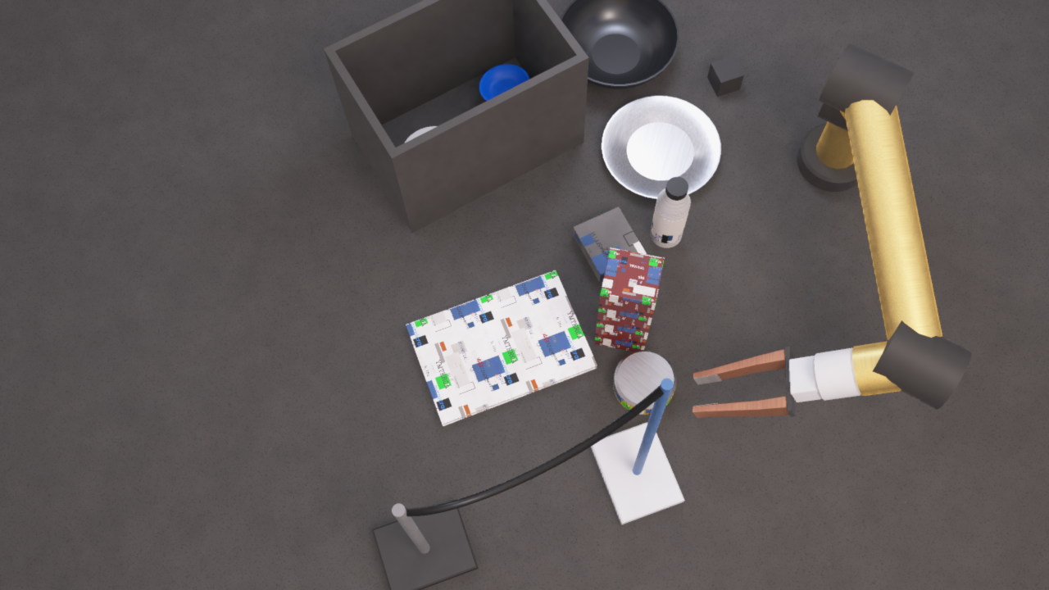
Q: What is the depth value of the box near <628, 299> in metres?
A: approximately 1.30 m
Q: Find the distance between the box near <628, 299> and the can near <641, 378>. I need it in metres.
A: approximately 0.16 m
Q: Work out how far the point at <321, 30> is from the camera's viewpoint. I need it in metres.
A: approximately 1.69 m
